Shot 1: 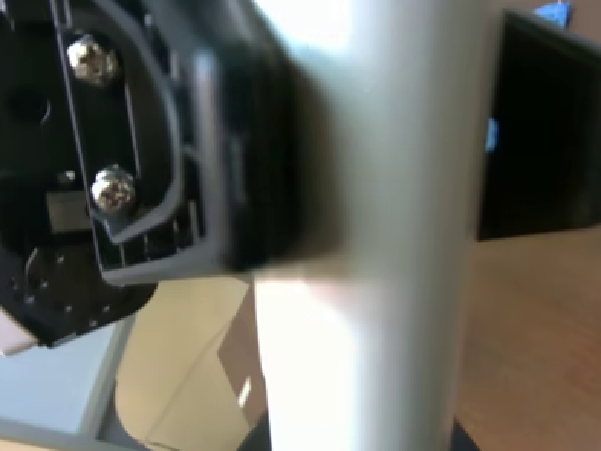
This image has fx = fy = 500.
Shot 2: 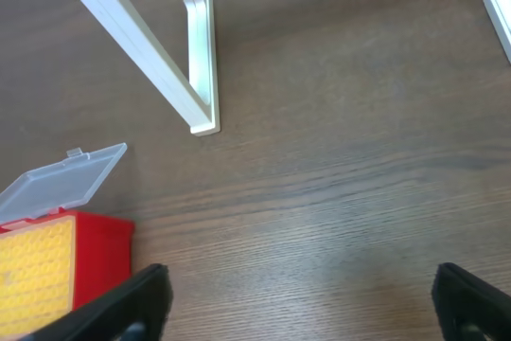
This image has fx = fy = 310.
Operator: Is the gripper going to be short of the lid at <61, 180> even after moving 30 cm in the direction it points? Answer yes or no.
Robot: no
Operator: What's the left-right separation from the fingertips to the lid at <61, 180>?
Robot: left by 25.3 cm
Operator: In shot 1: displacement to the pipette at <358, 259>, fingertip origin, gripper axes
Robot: right by 0.1 cm, then up by 5.1 cm, then back by 2.9 cm
